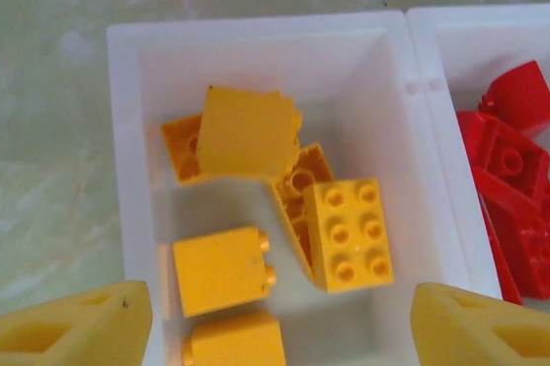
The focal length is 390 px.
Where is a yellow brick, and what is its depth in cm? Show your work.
Location: (222, 269)
Edges: (177, 280), (264, 262)
Size in pixels = √((264 - 177)² + (280 - 262)²) = 89 px
True size ≈ 3.8 cm
Distance = focal length · true size / size in pixels = 390 · 3.8 / 89 = 16.7 cm
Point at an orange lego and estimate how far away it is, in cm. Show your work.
Location: (249, 130)
Edges: (199, 129), (296, 139)
Size in pixels = √((296 - 199)² + (139 - 129)²) = 98 px
True size ≈ 4.2 cm
Distance = focal length · true size / size in pixels = 390 · 4.2 / 98 = 16.7 cm
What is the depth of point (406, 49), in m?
0.161
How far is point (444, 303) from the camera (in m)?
0.077
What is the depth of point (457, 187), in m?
0.150
